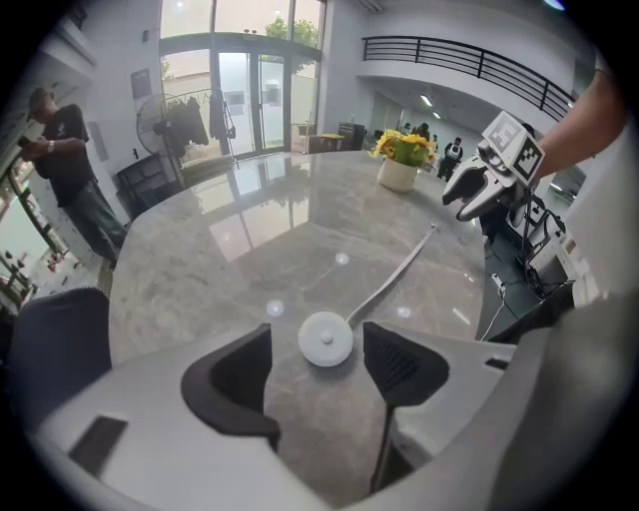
[INFO] which farther pixel (x=289, y=114) vs pixel (x=198, y=144): pixel (x=289, y=114)
[INFO] camera-to-pixel (x=199, y=203) distance: 27.8 centimeters
[INFO] pixel (x=244, y=183) range from camera: 34.3 centimeters
[INFO] pixel (x=198, y=161) observed depth: 218.7 centimeters
[INFO] deeper of pixel (x=450, y=232) and pixel (x=437, y=329): pixel (x=450, y=232)
[INFO] line length pixel (x=437, y=329) to pixel (x=199, y=203): 47.7 centimeters
[INFO] measured distance pixel (x=244, y=183) to pixel (x=450, y=232): 52.1 centimeters
